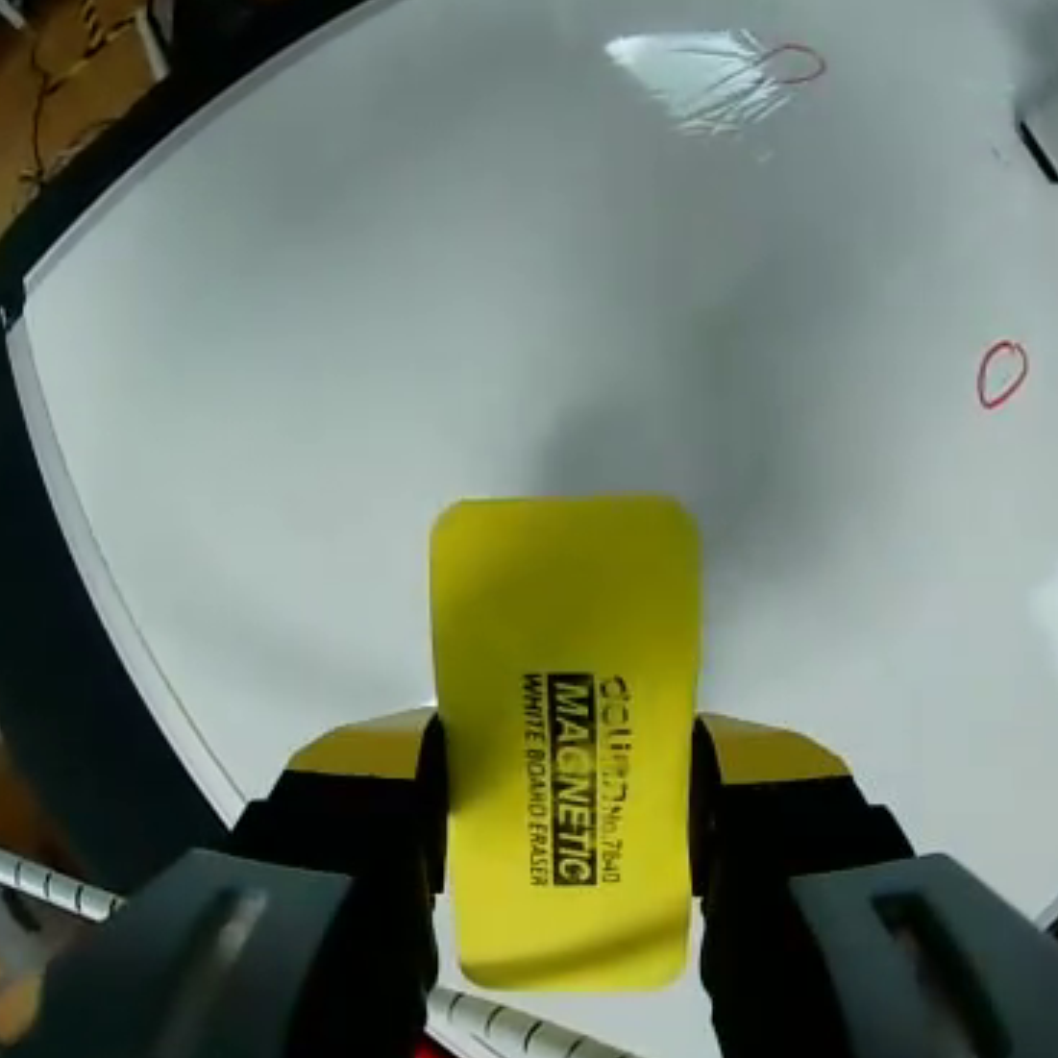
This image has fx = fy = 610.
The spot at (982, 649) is 0.0 centimetres above the table.
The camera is 19.6 centimetres above the table.
